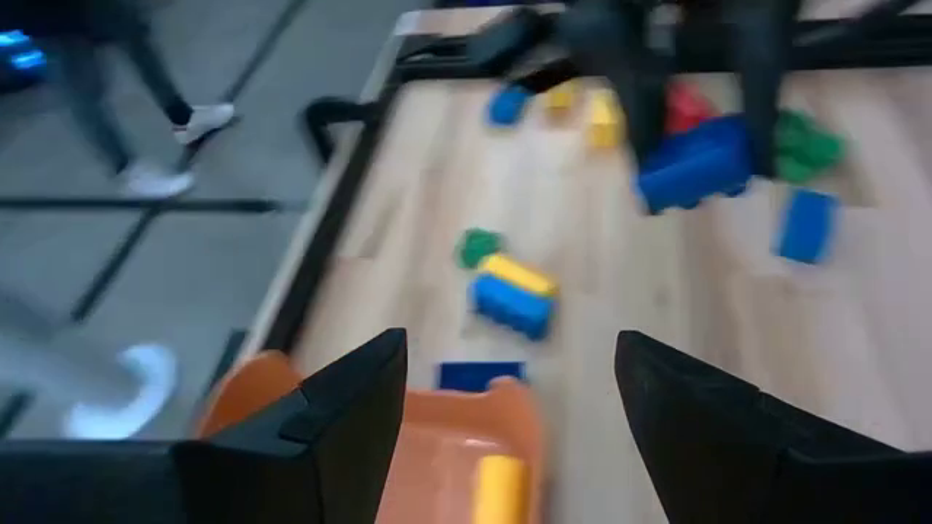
To tow the blue block at <807, 232> over to the green block at <481, 242>, which way should the robot drag it, left or right?
Answer:
Left
If the blue block at <807, 232> and the green block at <481, 242> traded places, would the blue block at <807, 232> then be on the right or left of the green block at <481, 242> in the photo?
Answer:
Left
